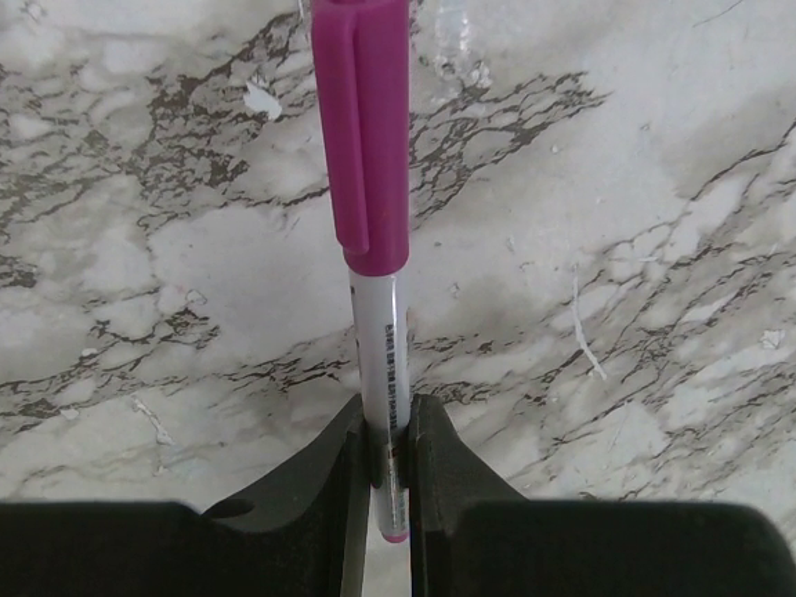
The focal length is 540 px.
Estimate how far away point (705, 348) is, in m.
0.192
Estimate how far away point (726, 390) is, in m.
0.202
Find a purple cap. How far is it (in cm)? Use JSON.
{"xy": [361, 35], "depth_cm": 6.0}
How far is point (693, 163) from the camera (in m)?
0.165
